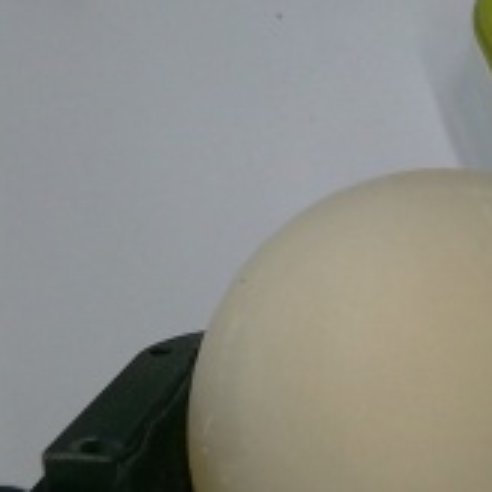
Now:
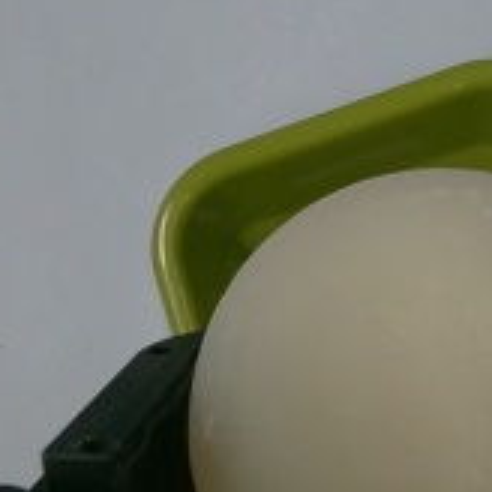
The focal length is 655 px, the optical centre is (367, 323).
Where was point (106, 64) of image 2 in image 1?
out of view
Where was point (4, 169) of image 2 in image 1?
[303, 8]
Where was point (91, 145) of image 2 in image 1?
out of view
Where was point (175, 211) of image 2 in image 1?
out of view
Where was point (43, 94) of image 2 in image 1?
out of view
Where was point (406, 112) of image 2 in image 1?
out of view
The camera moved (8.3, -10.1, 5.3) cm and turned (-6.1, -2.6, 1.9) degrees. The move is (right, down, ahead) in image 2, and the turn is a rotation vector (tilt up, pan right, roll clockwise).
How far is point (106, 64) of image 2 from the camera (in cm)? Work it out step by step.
In image 1: out of view, so can't triangulate
Estimated depth ~ 18.2 cm
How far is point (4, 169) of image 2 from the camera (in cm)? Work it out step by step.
In image 1: (303, 8)
Lens distortion: small
Corrected for the turn = (303, 8) rotated by (6.1, 2.6, -1.9) degrees = (318, -79)
Shift in x = 318 - 4 = 314 px
Pixels from centre = 318 - 367 = -49 px
Depth = (focal length * move right - pixels from centre * move ahead) / shift = (655 * 8.3 - (-49) * 5.3) / 314 = (5436.5 - (-259.7)) / 314 = 5696.2 / 314 = 18.1 cm
